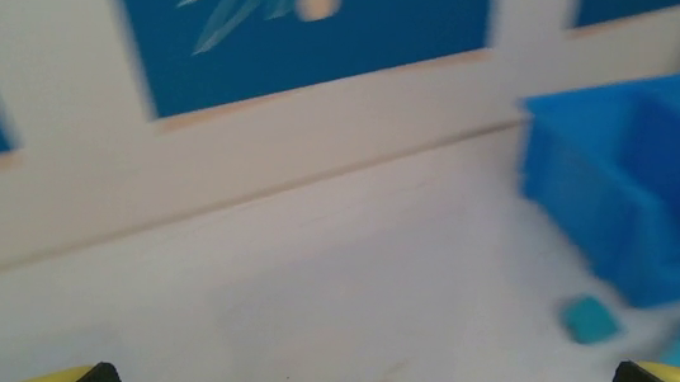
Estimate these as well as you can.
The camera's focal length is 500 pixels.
**Question:** Would a person facing the camera need to reach to their left to get the small teal brick at pixel (590,324)?
**Answer:** Yes

**Question:** If the small teal brick at pixel (590,324) gets towed away from the middle of the image, which side goes last, right or left?
**Answer:** Left

